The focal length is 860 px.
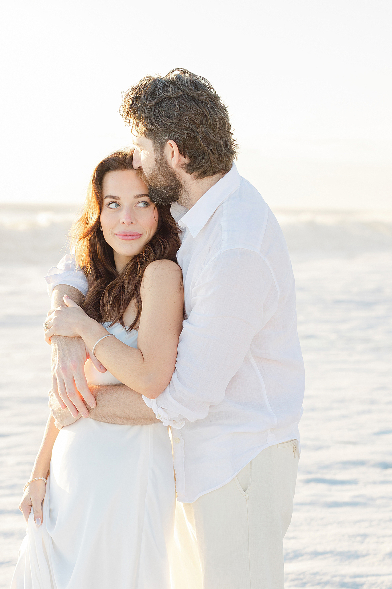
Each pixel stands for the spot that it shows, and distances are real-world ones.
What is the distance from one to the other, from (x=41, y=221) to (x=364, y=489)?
20.8m

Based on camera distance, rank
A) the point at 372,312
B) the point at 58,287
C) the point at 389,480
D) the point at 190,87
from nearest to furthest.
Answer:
the point at 190,87, the point at 58,287, the point at 389,480, the point at 372,312

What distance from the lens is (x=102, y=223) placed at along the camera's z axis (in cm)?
269

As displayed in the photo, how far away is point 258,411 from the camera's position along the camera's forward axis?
2410mm

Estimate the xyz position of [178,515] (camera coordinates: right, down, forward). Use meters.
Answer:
(-0.06, 0.69, 2.63)

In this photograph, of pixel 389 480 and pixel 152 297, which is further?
pixel 389 480

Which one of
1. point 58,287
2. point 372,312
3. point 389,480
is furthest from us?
point 372,312

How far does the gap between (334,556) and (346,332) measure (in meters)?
6.74

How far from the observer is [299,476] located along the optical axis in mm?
5618

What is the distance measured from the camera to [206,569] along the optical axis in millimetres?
2412

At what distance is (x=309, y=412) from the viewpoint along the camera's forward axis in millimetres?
7138

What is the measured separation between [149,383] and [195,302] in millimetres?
258

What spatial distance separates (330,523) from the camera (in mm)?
4840

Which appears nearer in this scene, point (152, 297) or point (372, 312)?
point (152, 297)

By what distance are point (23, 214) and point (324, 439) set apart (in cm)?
2686

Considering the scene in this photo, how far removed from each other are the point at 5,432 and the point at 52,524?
13.5ft

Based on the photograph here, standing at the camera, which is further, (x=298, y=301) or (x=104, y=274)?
(x=298, y=301)

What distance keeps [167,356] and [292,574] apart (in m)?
2.32

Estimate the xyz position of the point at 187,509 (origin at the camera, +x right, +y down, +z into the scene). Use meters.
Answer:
(-0.03, 0.64, 2.51)

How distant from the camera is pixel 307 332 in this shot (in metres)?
11.0

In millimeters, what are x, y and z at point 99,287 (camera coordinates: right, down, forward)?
(-307, -23, 2734)

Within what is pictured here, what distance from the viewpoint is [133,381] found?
93.1 inches

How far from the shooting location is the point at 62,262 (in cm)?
293
